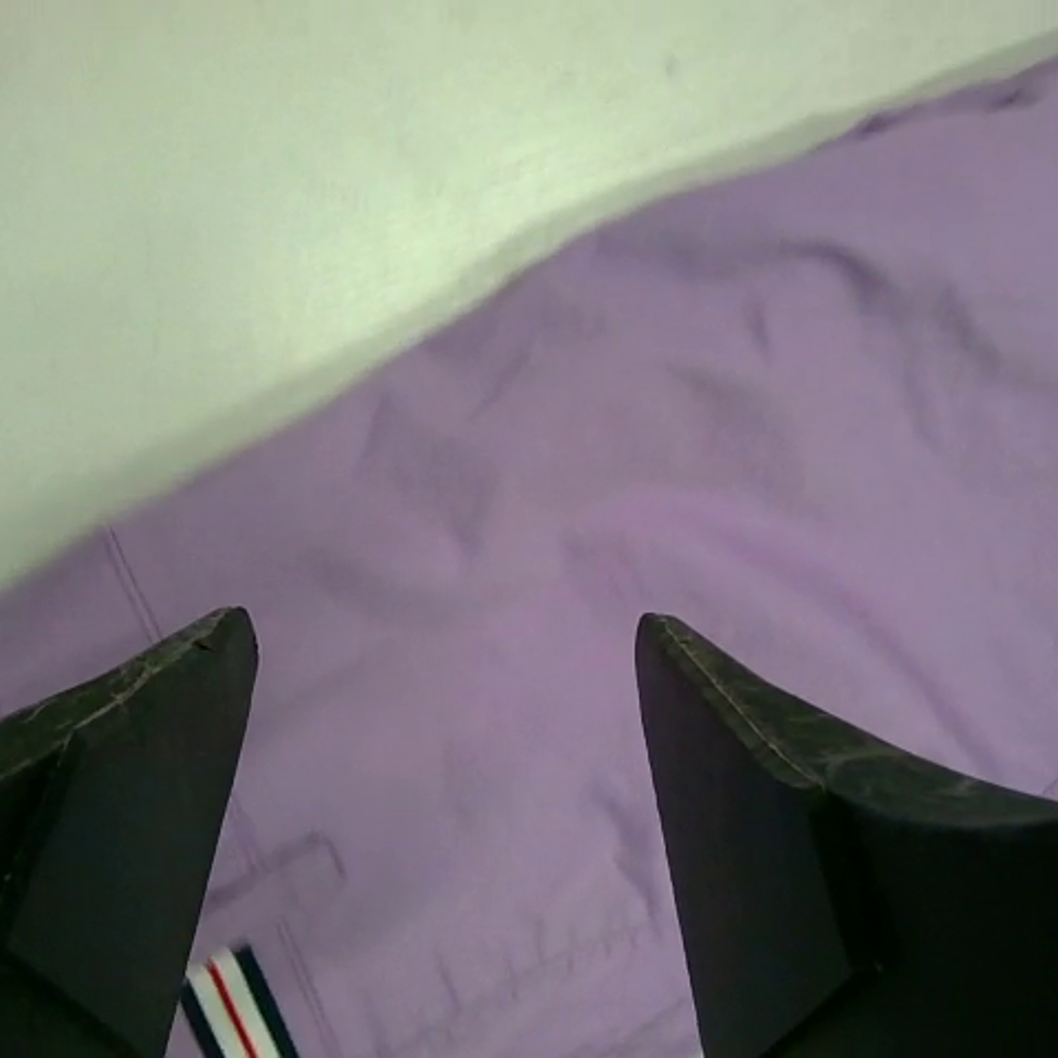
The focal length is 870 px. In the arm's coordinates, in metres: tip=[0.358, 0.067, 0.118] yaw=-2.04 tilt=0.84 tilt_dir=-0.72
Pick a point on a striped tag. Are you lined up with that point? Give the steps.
Striped tag: pixel (228, 1001)
Going straight down, the gripper lands at: (369, 574)
Offset right in the image ≈ -0.040 m
Offset up in the image ≈ -0.116 m
Image right, in the arm's axes = (cos(yaw), sin(yaw)) = (cos(-2.04), sin(-2.04)) = (-0.452, -0.892)
Image up, in the arm's axes = (-sin(yaw), cos(yaw)) = (0.892, -0.452)
Move = offset right * image right + offset up * image up = -0.040 * (-0.452, -0.892) + (-0.116) * (0.892, -0.452) = (-0.085, 0.088) m
New position = tip + move = (0.358, 0.067) + (-0.085, 0.088) = (0.273, 0.155) m
Length of the move = sqrt((-0.085)^2 + 0.088^2) = 0.122 m
Lined up (within 0.02 m)? 0.122 >= 0.02, so no
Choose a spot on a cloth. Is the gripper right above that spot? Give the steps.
Cloth: pixel (845, 408)
Going straight down, the gripper lands at: (369, 574)
Offset right in the image ≈ 0.150 m
Offset up in the image ≈ 0.048 m
Image right, in the arm's axes = (cos(yaw), sin(yaw)) = (cos(-2.04), sin(-2.04)) = (-0.452, -0.892)
Image up, in the arm's axes = (-sin(yaw), cos(yaw)) = (0.892, -0.452)
Move = offset right * image right + offset up * image up = 0.150 * (-0.452, -0.892) + 0.048 * (0.892, -0.452) = (-0.025, -0.155) m
New position = tip + move = (0.358, 0.067) + (-0.025, -0.155) = (0.333, -0.088) m
Length of the move = sqrt((-0.025)^2 + (-0.155)^2) = 0.157 m
Lined up (within 0.02 m)? 0.157 >= 0.02, so no
